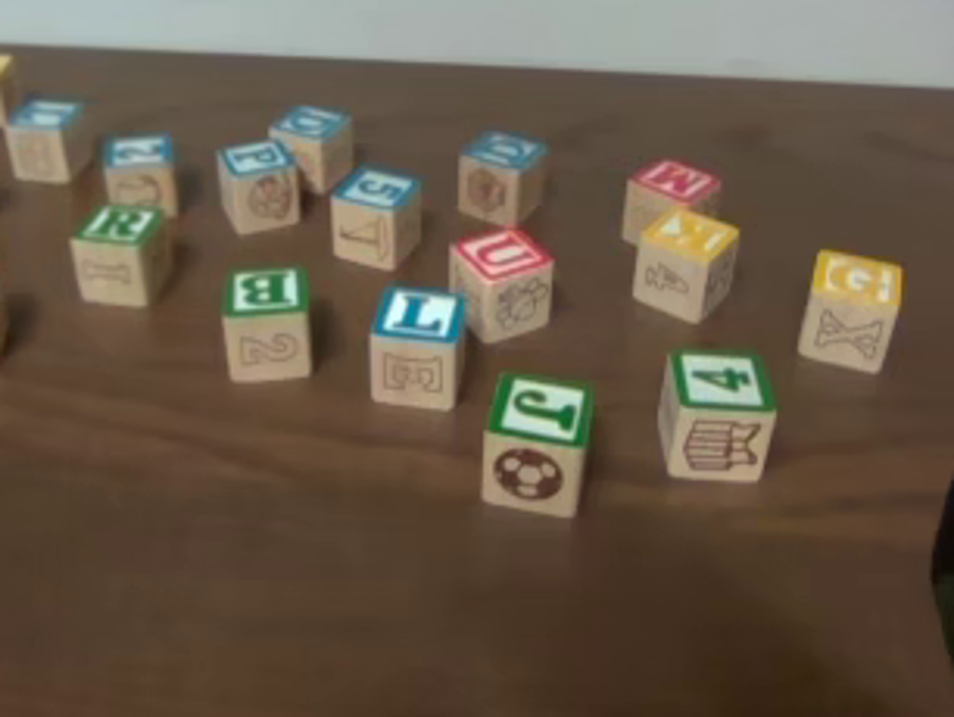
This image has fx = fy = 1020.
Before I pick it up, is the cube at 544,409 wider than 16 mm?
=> Yes.
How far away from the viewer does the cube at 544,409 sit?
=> Relative to the camera, the cube at 544,409 sits at a depth of 315 mm.
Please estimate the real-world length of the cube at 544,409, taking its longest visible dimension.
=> Physically, the cube at 544,409 is about 41 mm in length.
